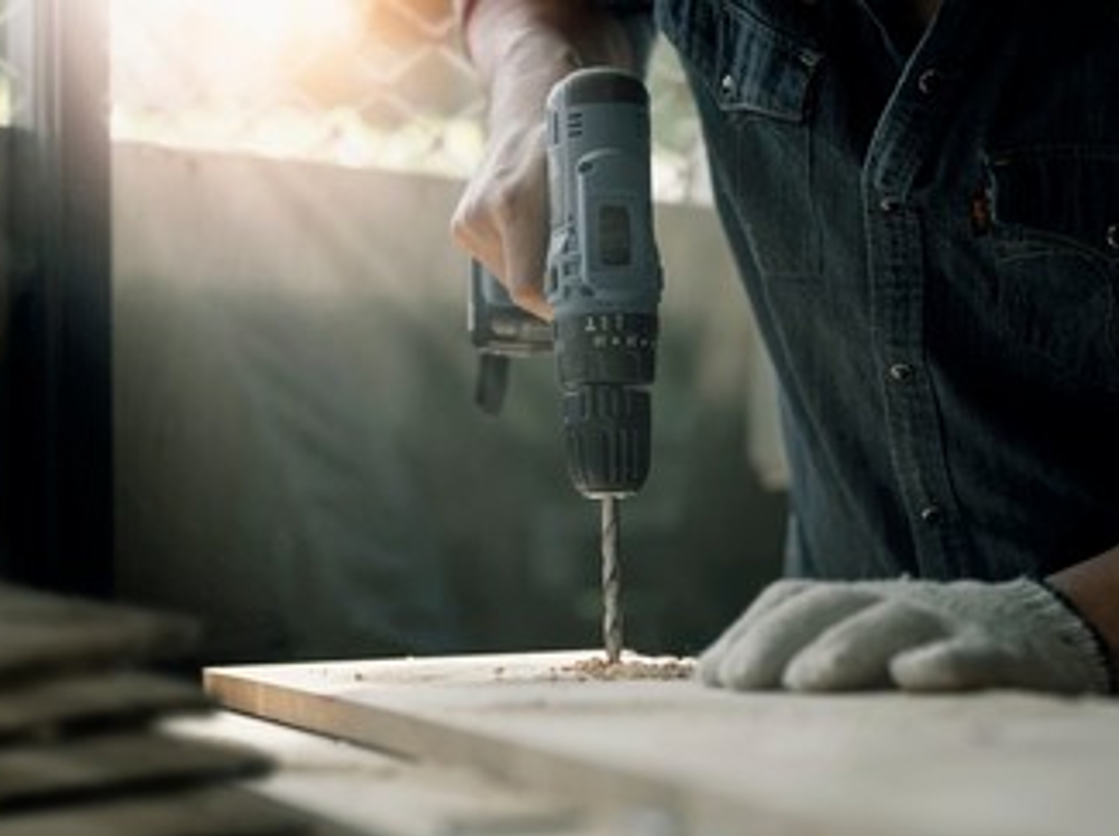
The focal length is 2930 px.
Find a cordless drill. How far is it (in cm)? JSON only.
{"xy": [593, 297], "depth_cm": 140.4}
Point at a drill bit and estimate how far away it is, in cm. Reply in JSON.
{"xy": [611, 579], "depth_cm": 144.0}
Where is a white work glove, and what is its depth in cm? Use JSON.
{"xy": [907, 638], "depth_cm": 111.2}
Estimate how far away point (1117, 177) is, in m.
1.445
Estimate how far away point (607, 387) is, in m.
1.413
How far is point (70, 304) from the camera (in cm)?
190.0
